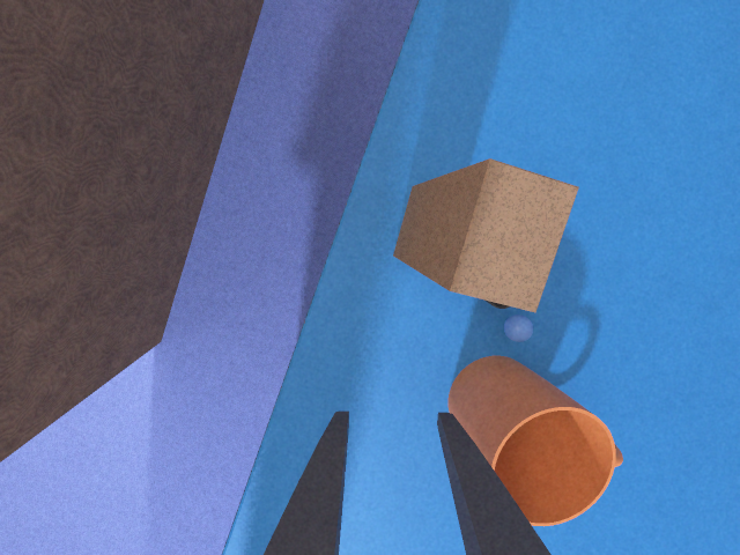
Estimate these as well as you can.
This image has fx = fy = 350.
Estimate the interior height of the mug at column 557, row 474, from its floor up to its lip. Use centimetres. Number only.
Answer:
9.0
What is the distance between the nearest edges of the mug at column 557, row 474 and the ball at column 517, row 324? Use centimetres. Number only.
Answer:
1.9
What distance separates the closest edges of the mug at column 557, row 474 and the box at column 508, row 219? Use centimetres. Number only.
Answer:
9.5
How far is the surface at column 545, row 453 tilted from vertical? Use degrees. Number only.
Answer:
2
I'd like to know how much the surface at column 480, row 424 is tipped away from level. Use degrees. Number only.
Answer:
89
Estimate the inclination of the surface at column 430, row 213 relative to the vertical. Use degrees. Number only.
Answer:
0
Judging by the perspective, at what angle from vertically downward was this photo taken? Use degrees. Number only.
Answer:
12
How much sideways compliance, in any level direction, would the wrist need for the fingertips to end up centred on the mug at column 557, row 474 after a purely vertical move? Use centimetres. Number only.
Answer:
16.4
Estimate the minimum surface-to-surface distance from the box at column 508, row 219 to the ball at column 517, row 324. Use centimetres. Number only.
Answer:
7.8
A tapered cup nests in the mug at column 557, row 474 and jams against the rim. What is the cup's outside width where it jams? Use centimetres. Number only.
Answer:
9.0
